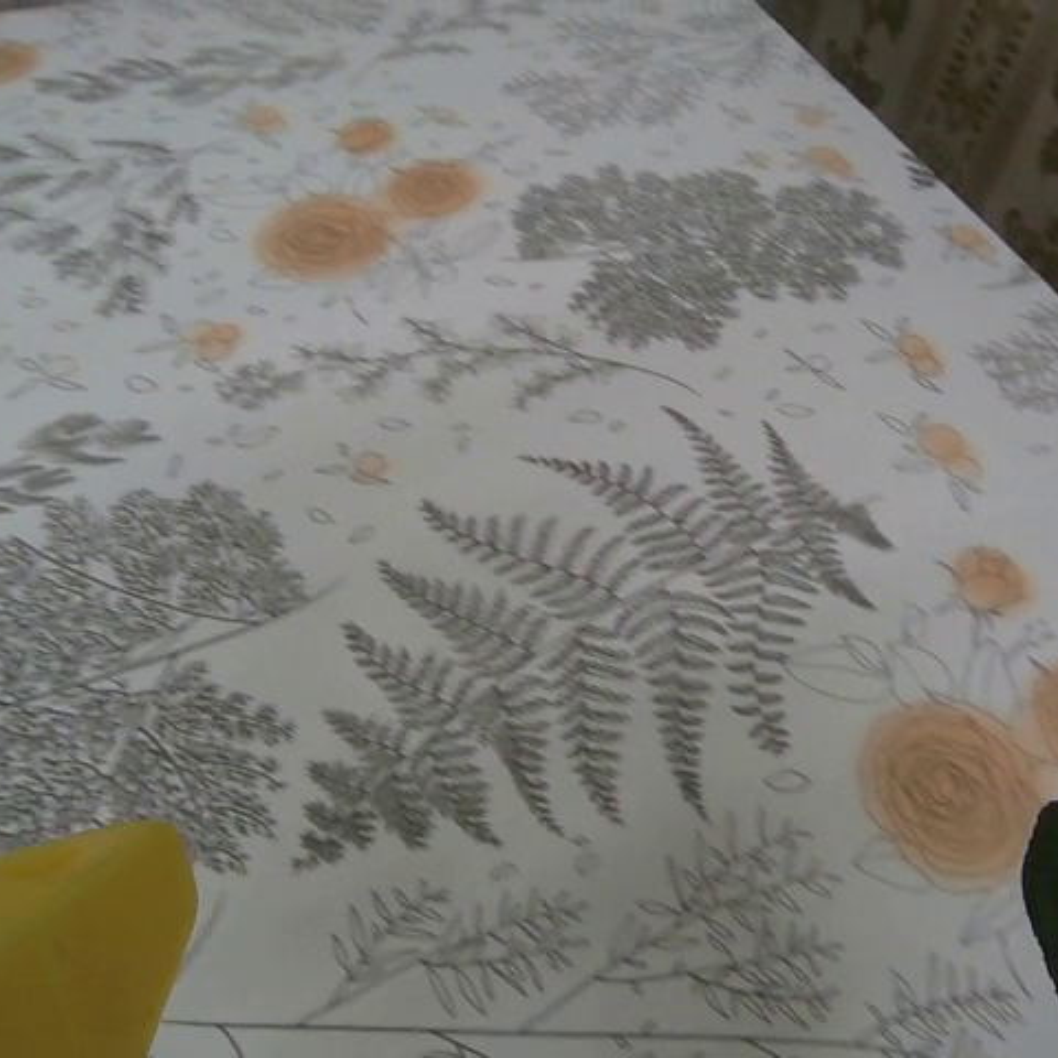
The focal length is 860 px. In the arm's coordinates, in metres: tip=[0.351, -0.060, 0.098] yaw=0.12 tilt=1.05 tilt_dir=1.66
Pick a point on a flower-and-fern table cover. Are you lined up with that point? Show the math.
Flower-and-fern table cover: pixel (494, 472)
Spot straight below the gripper: (591, 970)
Offset right in the picture ≈ -0.025 m
Offset up in the picture ≈ 0.118 m
Picture right, in the arm's axes = (cos(yaw), sin(yaw)) = (cos(0.12), sin(0.12)) = (0.993, 0.120)
Picture up, in the arm's axes = (-sin(yaw), cos(yaw)) = (-0.120, 0.993)
Move = offset right × picture right + offset up × picture up = -0.025 × (0.993, 0.120) + 0.118 × (-0.120, 0.993) = (-0.039, 0.114) m
Goal = tip + move = (0.351, -0.060) + (-0.039, 0.114) = (0.312, 0.054) m
Distance to move = √((-0.039)² + 0.114²) = 0.120 m
Lined up (within 0.02 m)? 0.120 ≥ 0.02, so no
